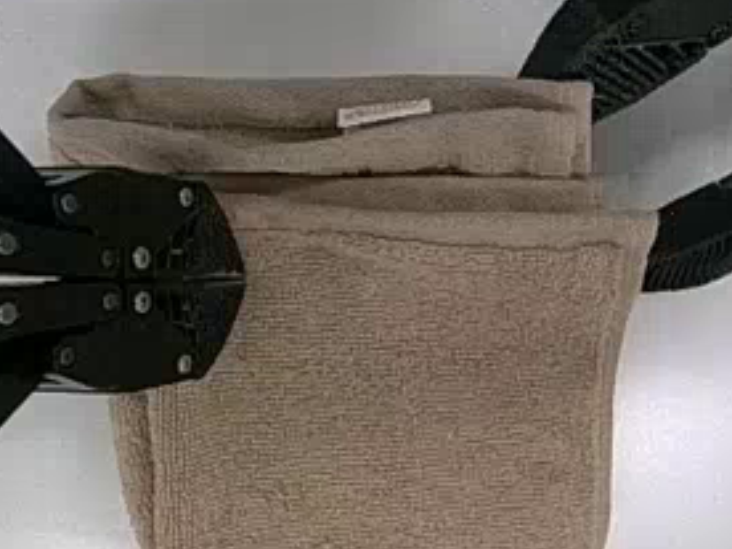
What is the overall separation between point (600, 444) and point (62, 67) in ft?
0.782

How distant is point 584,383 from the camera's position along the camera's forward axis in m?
0.215

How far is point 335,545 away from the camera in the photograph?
0.215m

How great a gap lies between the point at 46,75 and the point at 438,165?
133mm

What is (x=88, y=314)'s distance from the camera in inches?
5.43

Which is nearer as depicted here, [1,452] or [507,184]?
[507,184]

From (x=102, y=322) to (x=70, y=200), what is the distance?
0.029 meters

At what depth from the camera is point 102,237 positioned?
14.6 centimetres

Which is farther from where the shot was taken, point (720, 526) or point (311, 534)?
point (720, 526)

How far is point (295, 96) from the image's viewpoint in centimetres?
18.1

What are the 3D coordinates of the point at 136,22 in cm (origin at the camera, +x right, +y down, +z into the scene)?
(-7.6, -8.4, 20.2)

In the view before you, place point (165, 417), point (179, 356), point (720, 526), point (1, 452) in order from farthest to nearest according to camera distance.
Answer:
point (720, 526) > point (1, 452) > point (165, 417) > point (179, 356)

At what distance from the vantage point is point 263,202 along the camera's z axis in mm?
184

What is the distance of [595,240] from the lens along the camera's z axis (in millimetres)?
190

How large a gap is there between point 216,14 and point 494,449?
0.187 meters

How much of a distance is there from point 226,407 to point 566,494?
13.6 centimetres

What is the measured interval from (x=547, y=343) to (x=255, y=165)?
12.0cm

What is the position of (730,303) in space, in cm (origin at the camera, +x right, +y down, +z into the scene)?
(18.3, 1.5, 26.9)

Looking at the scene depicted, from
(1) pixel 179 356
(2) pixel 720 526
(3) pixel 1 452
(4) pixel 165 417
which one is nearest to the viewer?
(1) pixel 179 356

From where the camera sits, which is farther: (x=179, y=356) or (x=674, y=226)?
(x=674, y=226)

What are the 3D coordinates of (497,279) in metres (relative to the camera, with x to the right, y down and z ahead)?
(0.045, 0.002, 0.194)

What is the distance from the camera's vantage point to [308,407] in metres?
0.206

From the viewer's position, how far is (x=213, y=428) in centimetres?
20.3
